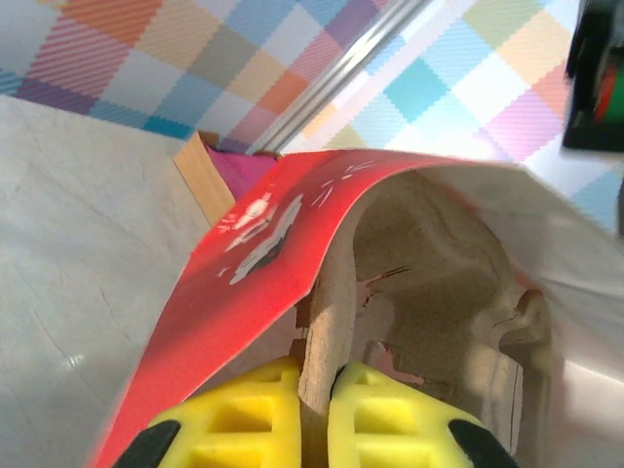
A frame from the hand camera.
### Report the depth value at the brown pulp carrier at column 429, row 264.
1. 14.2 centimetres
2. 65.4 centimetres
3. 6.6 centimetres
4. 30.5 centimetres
1. 14.2 centimetres

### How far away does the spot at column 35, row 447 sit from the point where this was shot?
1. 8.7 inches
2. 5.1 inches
1. 8.7 inches

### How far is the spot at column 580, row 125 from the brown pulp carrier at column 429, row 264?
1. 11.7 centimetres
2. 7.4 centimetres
2. 7.4 centimetres

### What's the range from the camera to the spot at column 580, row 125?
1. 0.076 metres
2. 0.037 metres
1. 0.076 metres

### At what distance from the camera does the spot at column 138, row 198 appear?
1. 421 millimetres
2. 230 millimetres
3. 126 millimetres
1. 421 millimetres

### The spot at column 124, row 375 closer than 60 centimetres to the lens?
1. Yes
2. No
1. Yes

